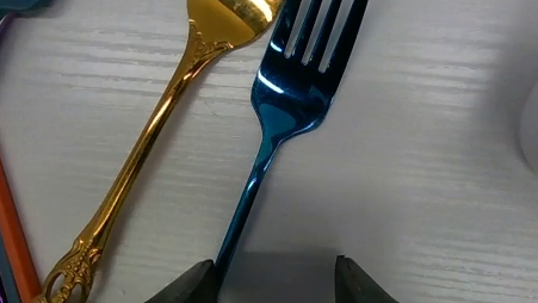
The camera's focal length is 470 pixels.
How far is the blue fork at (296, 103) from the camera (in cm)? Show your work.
Physical size ≈ 2.3 cm
Endpoints: (253, 87), (324, 115)
Apparent size = √((324 - 253)² + (115 - 87)²) = 76 px
Depth = focal length · physical size / apparent size = 470 · 2.3 / 76 = 14.2 cm
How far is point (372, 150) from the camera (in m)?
0.147
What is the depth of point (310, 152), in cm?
14.9
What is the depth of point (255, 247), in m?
0.157
